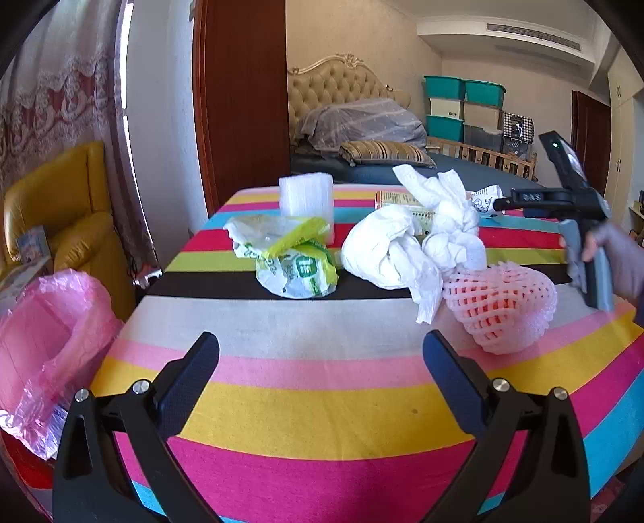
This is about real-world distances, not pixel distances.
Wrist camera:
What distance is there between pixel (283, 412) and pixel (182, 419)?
Best guess: 7.3 cm.
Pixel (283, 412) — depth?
It's roughly 12.6 cm from the lens.
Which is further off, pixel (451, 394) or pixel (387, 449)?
That's pixel (387, 449).
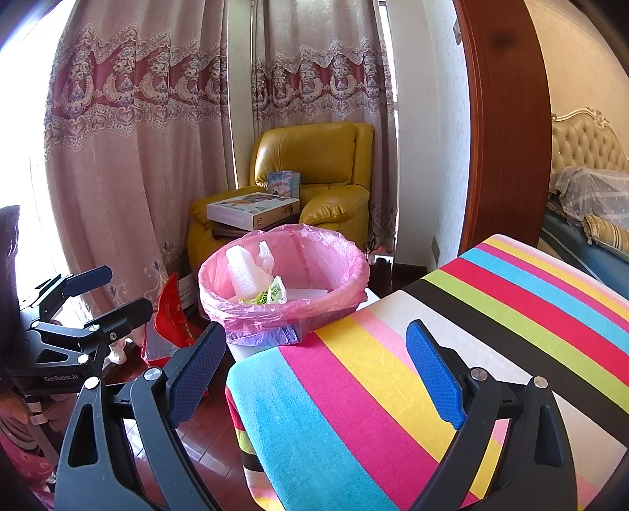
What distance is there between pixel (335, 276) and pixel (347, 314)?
Best guess: 14.9 cm.
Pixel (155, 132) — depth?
It's roughly 90.6 cm from the lens.
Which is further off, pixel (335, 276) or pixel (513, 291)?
That's pixel (335, 276).
